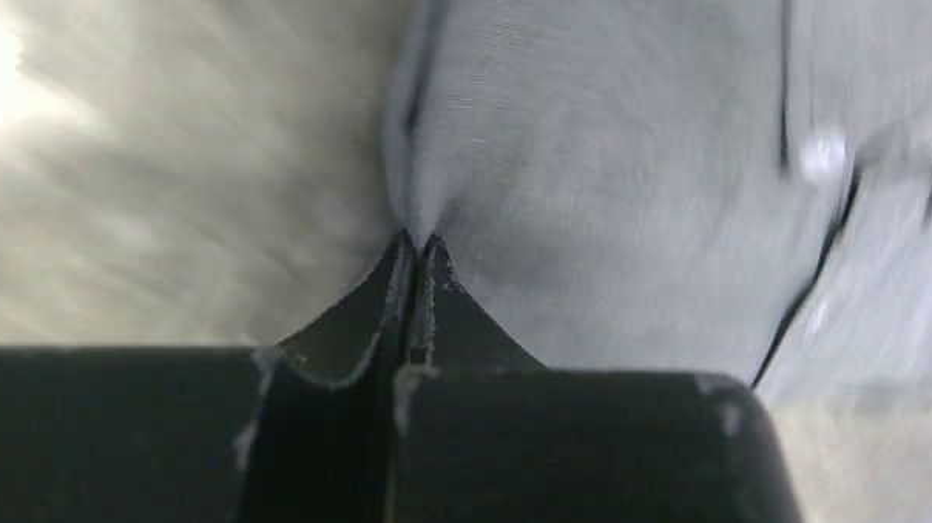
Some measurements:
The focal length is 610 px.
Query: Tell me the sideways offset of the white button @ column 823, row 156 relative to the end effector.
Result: It comes to 0.130 meters to the right.
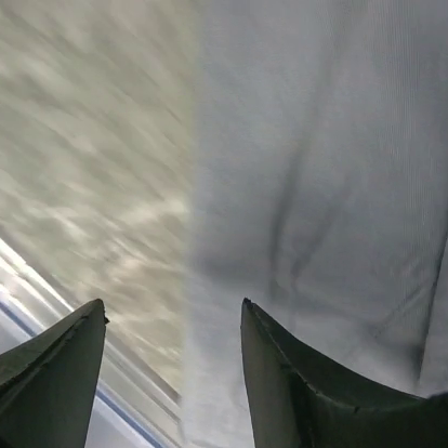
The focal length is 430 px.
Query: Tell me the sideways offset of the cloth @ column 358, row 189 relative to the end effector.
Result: It comes to 0.058 meters to the right.
